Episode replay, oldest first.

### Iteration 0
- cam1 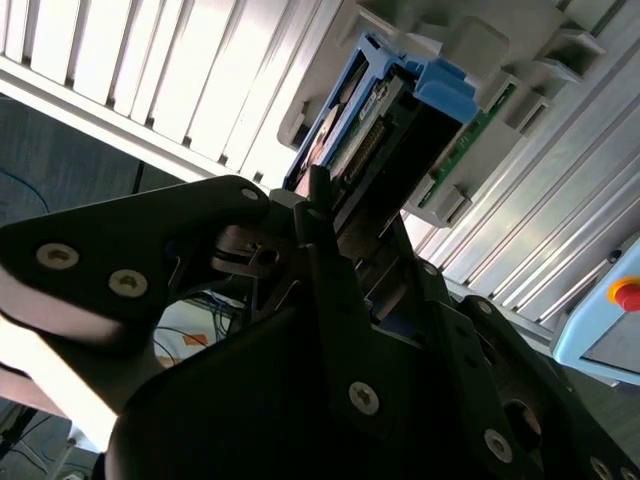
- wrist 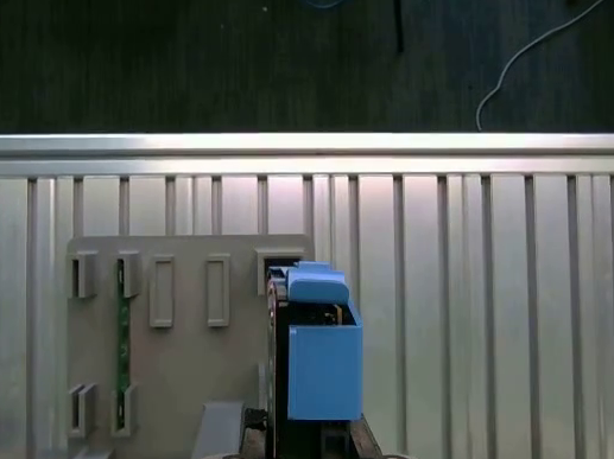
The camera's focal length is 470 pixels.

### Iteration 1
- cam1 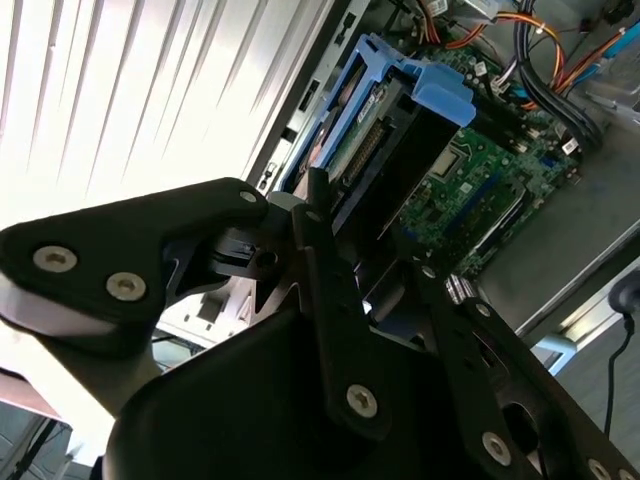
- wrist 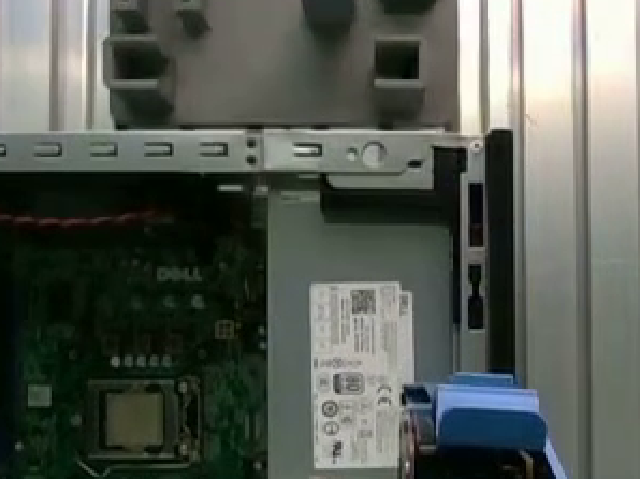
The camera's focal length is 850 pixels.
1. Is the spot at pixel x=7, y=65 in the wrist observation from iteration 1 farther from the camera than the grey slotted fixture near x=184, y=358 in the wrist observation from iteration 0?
yes
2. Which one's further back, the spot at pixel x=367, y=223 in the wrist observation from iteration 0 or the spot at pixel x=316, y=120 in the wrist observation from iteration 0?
spot at pixel x=316, y=120 in the wrist observation from iteration 0
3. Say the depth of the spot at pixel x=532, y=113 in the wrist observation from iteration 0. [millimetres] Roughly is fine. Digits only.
1308
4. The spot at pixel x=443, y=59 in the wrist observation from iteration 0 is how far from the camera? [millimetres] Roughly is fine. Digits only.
1288
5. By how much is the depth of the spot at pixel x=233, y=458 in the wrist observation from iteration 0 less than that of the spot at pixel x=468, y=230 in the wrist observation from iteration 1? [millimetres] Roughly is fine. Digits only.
233
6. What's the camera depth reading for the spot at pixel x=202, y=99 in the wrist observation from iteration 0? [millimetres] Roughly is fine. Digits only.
1211
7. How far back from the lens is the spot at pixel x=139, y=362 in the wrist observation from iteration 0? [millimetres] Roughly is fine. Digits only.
383
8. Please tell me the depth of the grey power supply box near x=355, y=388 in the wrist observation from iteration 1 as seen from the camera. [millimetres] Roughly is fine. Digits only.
351
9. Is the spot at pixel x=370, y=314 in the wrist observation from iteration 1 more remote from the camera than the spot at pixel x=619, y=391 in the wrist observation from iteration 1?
no
